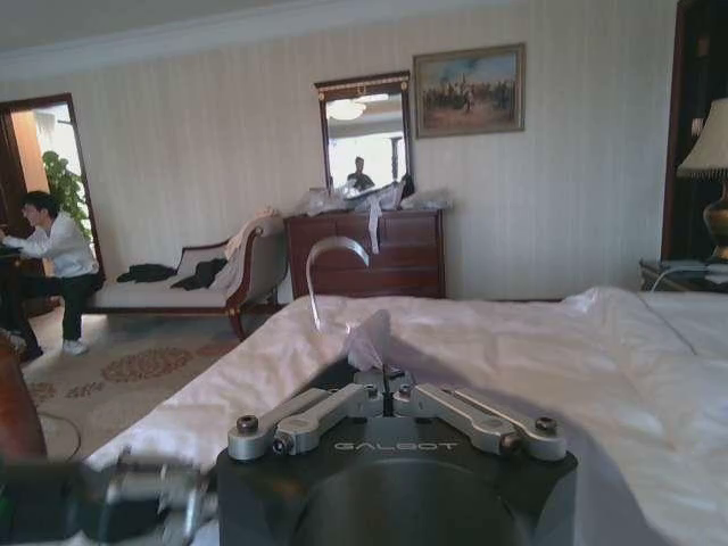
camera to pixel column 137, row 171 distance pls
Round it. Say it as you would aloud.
Four hundred eleven centimetres
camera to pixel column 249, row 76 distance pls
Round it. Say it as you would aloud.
Three hundred seventy centimetres
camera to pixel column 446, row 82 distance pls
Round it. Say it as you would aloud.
Three hundred thirty-six centimetres
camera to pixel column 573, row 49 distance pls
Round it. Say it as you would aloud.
Three hundred fifteen centimetres
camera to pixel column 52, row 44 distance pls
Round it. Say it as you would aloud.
Three hundred ninety-eight centimetres
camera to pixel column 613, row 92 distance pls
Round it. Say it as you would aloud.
Three hundred fifteen centimetres
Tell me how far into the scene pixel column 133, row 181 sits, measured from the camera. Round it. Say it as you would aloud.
Four hundred fourteen centimetres
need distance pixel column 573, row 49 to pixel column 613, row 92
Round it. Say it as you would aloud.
Forty-two centimetres
